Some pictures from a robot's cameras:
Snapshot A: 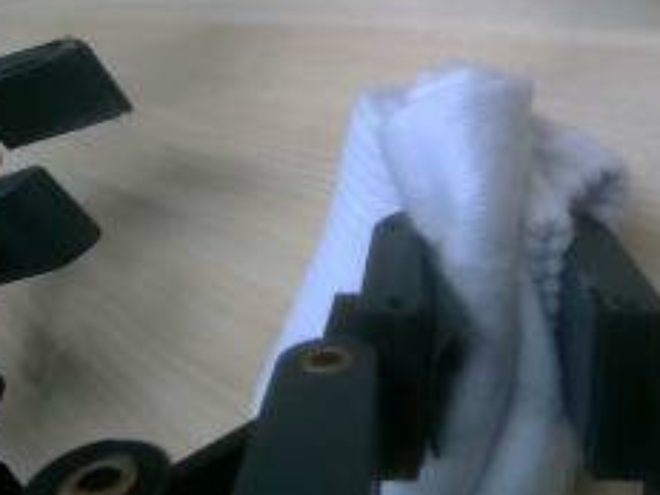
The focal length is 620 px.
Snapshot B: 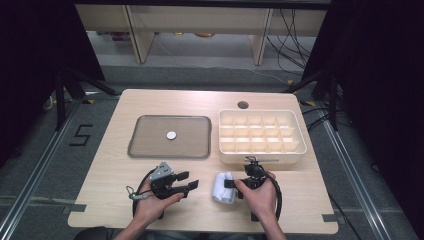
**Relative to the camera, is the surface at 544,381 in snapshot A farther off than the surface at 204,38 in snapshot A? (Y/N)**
N

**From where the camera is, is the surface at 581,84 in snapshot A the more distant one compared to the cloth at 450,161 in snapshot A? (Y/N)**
Y

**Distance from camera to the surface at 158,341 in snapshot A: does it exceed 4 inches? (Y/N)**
Y

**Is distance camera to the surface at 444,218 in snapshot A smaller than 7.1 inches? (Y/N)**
Y

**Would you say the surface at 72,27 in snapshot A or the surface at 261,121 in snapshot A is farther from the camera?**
the surface at 72,27 in snapshot A

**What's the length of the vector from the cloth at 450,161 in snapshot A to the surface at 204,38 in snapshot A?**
7.1 inches

